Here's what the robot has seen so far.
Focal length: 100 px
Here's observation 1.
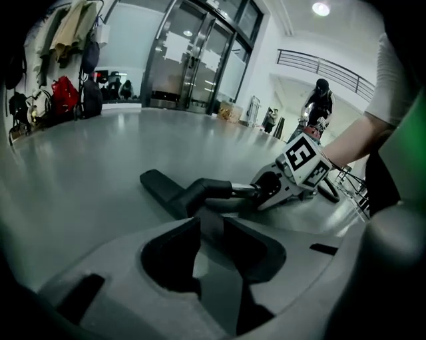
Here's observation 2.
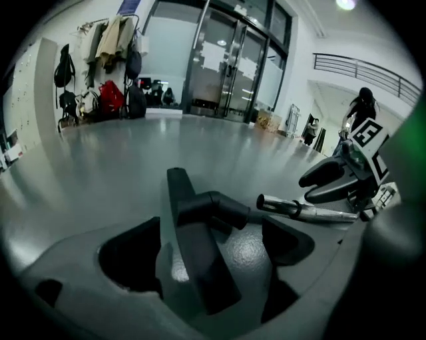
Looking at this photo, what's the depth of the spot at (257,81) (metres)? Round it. 1.9m
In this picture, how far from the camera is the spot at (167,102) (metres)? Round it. 1.6m
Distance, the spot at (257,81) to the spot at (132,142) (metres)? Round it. 2.9m
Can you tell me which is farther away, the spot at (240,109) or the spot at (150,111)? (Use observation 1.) The spot at (240,109)
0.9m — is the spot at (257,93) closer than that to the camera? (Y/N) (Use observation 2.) N
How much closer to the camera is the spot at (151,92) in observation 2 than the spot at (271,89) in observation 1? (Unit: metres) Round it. 2.0m
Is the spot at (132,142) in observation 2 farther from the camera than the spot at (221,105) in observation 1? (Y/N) N
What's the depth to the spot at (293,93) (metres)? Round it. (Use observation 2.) 2.1m
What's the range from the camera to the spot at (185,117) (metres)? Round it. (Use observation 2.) 1.4m
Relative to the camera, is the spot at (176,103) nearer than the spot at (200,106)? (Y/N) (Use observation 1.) Y
